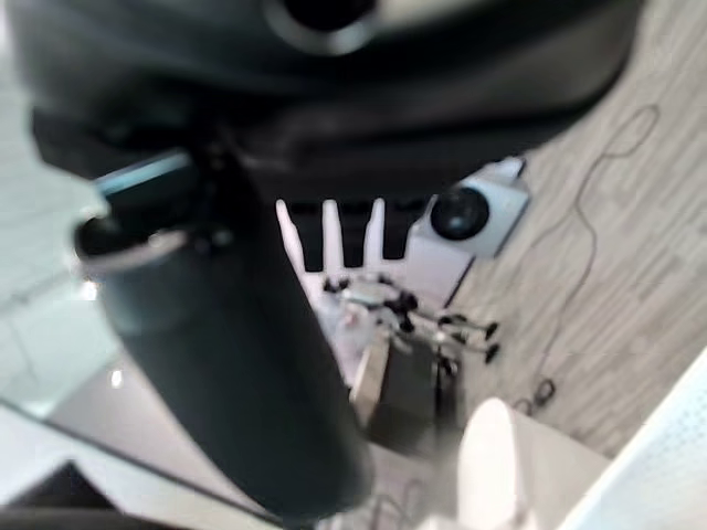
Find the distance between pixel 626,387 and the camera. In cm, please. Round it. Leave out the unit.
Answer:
97
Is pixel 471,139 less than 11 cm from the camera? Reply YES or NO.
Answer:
YES
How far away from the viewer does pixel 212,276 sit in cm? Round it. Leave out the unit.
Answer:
6
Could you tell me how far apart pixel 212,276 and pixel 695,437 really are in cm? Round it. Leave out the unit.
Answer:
47
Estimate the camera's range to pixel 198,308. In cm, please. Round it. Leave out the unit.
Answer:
7
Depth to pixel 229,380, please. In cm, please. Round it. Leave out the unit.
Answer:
7
